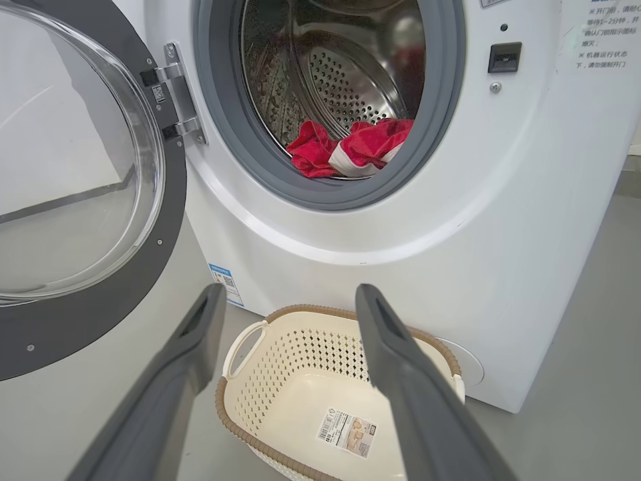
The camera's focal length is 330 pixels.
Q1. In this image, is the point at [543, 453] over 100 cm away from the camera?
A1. No

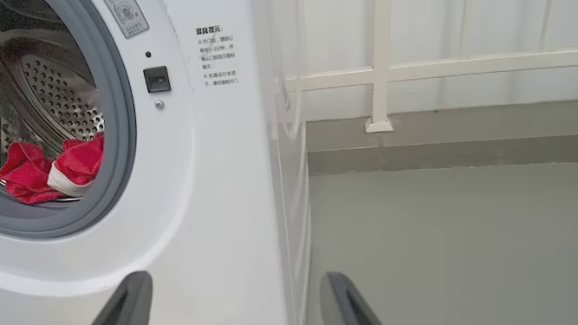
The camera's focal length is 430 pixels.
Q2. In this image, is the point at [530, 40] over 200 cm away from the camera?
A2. No

